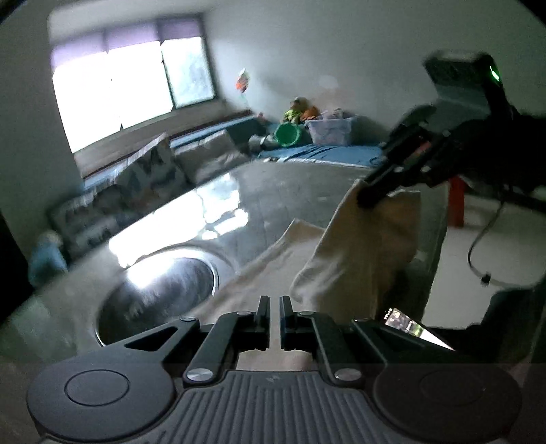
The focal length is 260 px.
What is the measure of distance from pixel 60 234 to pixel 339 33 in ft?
8.624

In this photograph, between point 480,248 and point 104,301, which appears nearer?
point 104,301

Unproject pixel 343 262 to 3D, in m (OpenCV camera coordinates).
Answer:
(0.064, 0.020, 0.227)

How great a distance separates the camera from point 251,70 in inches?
92.24

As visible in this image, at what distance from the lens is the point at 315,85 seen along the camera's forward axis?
203.0 centimetres

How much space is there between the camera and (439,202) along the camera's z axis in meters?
0.433

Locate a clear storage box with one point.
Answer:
[329, 130]

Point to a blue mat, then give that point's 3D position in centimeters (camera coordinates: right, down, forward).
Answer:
(324, 154), at (39.1, -66.2, 186.4)

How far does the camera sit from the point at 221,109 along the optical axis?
289.3 centimetres

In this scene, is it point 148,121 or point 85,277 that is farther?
point 148,121

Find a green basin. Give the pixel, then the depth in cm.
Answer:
(288, 134), 224.8 cm

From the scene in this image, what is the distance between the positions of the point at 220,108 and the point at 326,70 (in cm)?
153.2

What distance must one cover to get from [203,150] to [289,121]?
910 millimetres

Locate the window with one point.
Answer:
(130, 82)

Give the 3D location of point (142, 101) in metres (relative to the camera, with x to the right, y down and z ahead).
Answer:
(-1.444, -1.519, 2.226)

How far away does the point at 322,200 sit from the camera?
53.3 centimetres

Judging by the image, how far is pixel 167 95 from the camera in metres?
2.410

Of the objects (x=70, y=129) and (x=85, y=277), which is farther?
(x=70, y=129)

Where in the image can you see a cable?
(470, 254)

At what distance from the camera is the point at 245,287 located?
340mm

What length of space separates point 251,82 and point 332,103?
101.8 centimetres

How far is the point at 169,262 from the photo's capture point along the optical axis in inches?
17.46
